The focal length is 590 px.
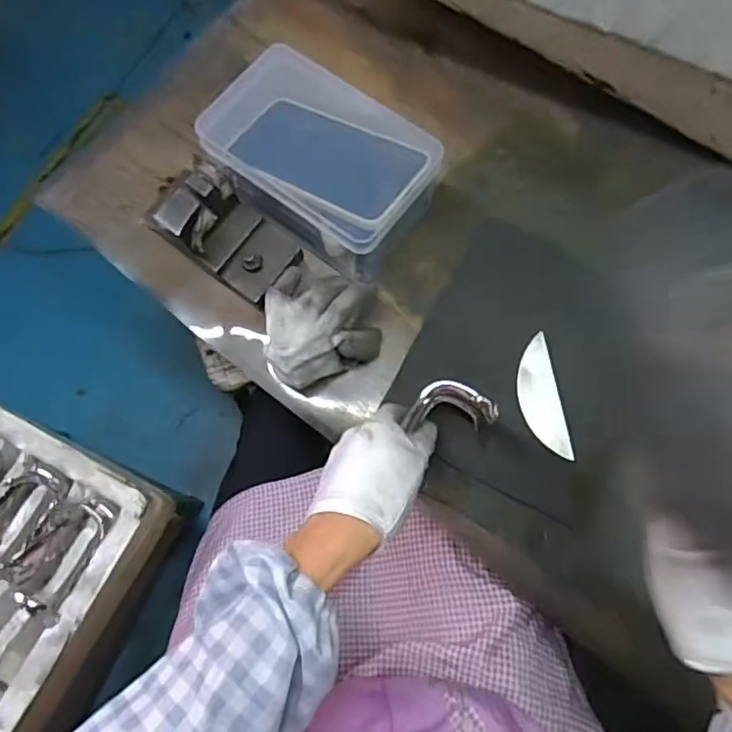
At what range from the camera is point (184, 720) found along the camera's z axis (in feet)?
1.031

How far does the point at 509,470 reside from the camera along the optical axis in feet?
1.493

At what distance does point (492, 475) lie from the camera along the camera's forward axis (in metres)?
0.457

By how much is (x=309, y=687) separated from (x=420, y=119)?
479 millimetres

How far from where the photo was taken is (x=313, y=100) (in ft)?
1.591

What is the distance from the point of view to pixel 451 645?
0.471 metres

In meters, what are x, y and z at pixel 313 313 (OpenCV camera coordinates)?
(-0.039, -0.039, 0.443)

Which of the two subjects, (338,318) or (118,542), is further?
(118,542)

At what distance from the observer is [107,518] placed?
0.603 meters

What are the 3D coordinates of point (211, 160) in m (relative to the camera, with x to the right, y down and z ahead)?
(-0.121, -0.161, 0.463)

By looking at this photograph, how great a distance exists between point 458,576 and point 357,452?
0.640 ft

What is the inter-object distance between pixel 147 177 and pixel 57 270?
1.091 m

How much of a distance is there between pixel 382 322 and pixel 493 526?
18.9cm

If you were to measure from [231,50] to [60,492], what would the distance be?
0.479 m

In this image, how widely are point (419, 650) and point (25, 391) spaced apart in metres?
1.261

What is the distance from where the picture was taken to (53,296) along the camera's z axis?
4.793 ft

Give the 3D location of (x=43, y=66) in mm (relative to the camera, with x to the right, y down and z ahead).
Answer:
(-874, -813, 1599)

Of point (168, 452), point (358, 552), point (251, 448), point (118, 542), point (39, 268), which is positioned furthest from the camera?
point (39, 268)

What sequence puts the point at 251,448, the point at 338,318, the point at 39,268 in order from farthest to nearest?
1. the point at 39,268
2. the point at 251,448
3. the point at 338,318

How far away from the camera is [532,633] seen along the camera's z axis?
48.6 centimetres

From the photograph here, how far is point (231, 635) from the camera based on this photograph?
1.097ft

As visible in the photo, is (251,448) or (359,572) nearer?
(359,572)
